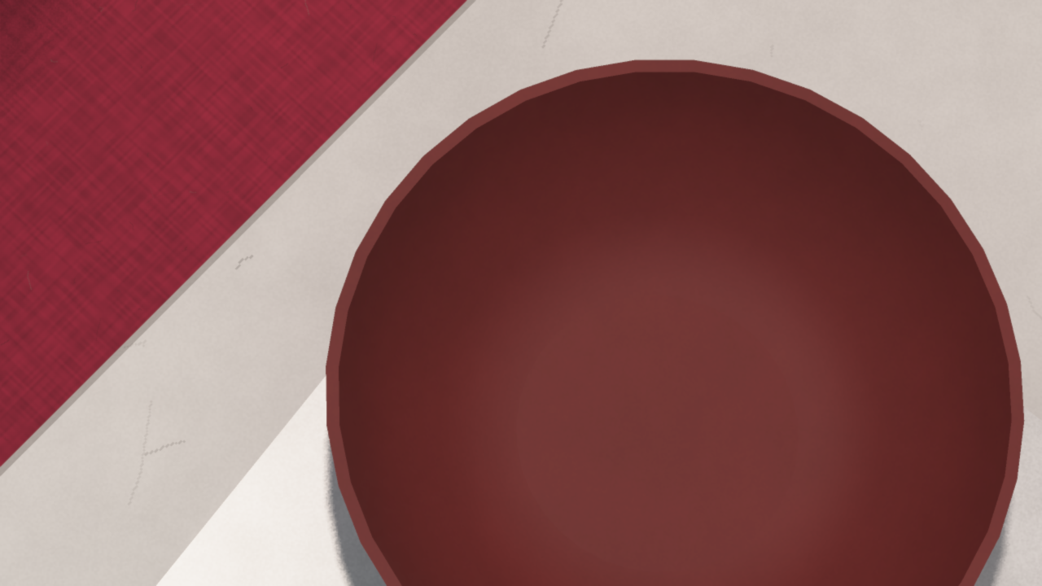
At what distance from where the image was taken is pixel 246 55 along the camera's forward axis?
6.022 ft

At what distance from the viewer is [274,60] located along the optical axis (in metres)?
1.836

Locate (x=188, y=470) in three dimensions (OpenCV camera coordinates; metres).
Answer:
(-0.080, 0.043, 1.017)

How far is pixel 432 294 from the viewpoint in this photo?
1.013 meters

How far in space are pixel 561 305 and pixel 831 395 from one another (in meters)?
0.069

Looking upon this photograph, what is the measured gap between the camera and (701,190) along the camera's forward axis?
1.029 metres

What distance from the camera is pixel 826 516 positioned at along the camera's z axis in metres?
1.021

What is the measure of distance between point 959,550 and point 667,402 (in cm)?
8.4

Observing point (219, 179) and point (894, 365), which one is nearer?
point (894, 365)

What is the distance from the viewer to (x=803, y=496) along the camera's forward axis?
1.023 meters

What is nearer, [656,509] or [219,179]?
[656,509]

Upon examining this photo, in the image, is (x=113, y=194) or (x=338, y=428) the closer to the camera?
(x=338, y=428)

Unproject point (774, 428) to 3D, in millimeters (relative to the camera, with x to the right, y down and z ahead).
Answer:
(61, 33, 1027)

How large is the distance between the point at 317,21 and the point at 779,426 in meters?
0.843

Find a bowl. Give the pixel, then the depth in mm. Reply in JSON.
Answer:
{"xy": [672, 348], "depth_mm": 1030}

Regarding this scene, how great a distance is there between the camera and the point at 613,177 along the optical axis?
1026mm

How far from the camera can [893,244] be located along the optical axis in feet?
3.339
